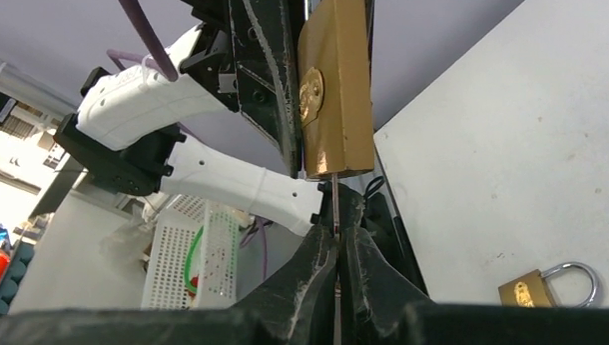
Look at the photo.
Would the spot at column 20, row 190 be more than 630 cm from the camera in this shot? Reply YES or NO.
NO
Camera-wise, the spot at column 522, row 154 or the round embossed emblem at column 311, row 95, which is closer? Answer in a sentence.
The round embossed emblem at column 311, row 95 is closest.
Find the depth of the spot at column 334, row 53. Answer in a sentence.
I'd estimate 12.1 cm.
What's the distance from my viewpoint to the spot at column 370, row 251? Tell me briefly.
Close to 11.0 cm.
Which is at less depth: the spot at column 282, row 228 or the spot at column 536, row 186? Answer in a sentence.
Pretty sure it's the spot at column 536, row 186.
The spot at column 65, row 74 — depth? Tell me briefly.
Around 73.5 cm.
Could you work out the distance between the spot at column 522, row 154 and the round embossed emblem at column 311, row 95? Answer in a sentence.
It's about 49.2 cm.
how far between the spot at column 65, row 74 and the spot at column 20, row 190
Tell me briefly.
About 255.9 cm apart.
